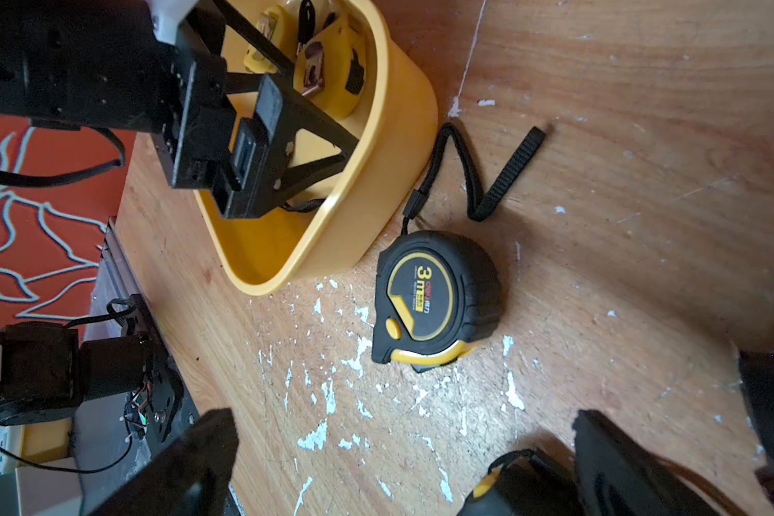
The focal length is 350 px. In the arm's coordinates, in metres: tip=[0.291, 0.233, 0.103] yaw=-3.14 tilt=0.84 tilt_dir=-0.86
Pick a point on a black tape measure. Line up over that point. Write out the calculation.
Black tape measure: pixel (438, 288)
Going straight down, the gripper lands at: (520, 370)
Gap right in the image ≈ -0.024 m
Gap up in the image ≈ 0.037 m
Image right, in the arm's axes = (cos(yaw), sin(yaw)) = (cos(-3.14), sin(-3.14)) = (-1.000, -0.002)
Image up, in the arm's axes = (-sin(yaw), cos(yaw)) = (0.002, -1.000)
Move = gap right × image right + gap up × image up = -0.024 × (-1.000, -0.002) + 0.037 × (0.002, -1.000) = (0.024, -0.037) m
Target = tip + move = (0.291, 0.233) + (0.024, -0.037) = (0.315, 0.196) m
Distance to move = √(0.024² + (-0.037)²) = 0.044 m
Lined up already (within 0.02 m)? 0.044 ≥ 0.02, so no
